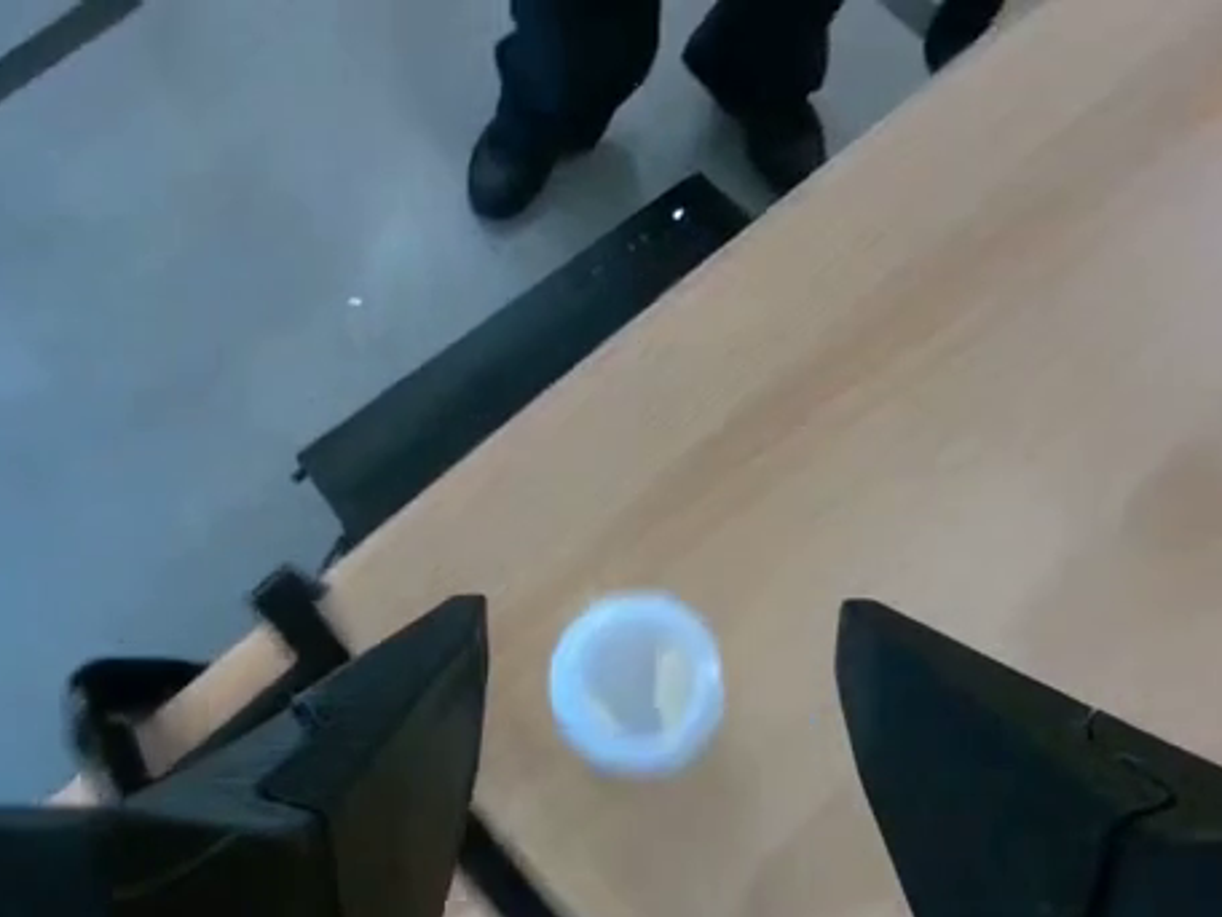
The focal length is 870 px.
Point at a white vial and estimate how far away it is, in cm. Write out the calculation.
Location: (633, 674)
Opposite edges: (636, 593), (636, 776)
Span in the image = 776 - 593 = 183 px
Actual span ≈ 4.2 cm
Distance from the camera = focal length * actual span / span in the image = 870 * 4.2 / 183 = 20.0 cm
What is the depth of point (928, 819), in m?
0.085
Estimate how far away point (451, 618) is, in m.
0.097
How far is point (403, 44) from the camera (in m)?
1.388
